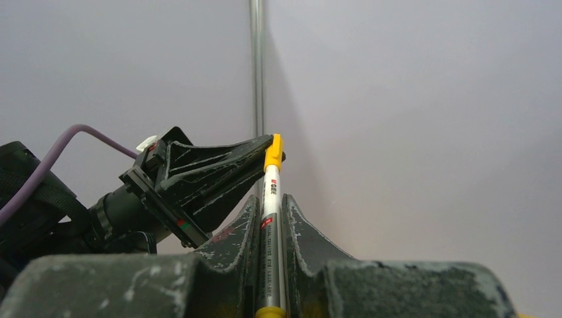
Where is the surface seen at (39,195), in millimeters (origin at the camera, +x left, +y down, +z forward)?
(179, 25, 210)

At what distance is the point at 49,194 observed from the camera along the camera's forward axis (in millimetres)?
213

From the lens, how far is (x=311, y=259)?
2.82 inches

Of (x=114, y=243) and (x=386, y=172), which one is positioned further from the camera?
(x=386, y=172)

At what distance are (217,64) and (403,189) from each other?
626 millimetres

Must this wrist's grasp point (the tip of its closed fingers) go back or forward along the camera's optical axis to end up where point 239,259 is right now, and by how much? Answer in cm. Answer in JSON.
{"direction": "back", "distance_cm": 7.7}

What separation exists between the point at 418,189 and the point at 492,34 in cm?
36.8

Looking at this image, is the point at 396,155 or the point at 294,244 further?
the point at 396,155

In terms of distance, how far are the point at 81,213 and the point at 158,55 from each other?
0.58 m

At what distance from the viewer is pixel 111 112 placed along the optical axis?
61.6 cm

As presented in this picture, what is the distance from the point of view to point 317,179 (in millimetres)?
878

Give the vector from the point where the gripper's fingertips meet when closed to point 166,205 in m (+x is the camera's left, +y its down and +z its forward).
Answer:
(0.078, 0.011, 0.053)

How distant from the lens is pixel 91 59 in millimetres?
588

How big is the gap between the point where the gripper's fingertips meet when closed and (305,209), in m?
0.78

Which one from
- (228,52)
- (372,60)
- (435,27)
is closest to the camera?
(435,27)

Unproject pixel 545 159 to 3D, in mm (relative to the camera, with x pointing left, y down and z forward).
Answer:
(-522, -3, 559)

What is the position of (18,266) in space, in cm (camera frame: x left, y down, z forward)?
(19.6, 7.9, 21.2)

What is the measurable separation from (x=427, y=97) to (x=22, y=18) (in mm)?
835

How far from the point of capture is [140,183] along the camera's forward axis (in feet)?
0.65

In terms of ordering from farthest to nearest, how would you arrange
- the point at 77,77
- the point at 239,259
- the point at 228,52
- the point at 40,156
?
the point at 228,52 → the point at 77,77 → the point at 40,156 → the point at 239,259

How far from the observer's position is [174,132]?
0.32 metres

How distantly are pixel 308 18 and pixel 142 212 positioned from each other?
2.661 feet

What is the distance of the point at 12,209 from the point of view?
0.20m

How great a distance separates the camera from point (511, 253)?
602 mm

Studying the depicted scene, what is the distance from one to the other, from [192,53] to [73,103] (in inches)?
12.89

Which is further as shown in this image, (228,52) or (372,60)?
(228,52)

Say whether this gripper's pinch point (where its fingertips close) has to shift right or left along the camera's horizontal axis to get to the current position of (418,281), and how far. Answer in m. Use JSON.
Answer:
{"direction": "right", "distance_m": 0.020}
